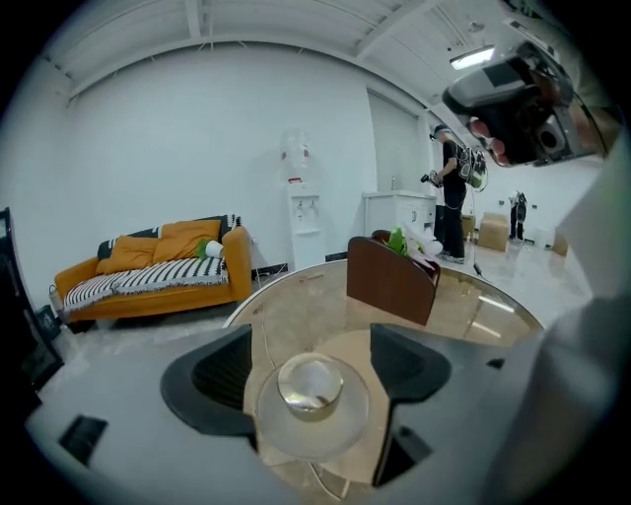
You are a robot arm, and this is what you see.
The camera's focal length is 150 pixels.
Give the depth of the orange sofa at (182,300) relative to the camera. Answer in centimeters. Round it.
Roughly 64 centimeters.

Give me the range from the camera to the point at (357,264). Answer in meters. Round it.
The depth is 0.27 meters.

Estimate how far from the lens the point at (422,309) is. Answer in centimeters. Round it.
Around 20 centimeters.

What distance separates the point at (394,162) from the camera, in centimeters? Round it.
Maybe 206 centimeters.

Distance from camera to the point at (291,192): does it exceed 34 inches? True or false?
True.

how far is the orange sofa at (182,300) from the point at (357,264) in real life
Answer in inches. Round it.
Approximately 36 inches.

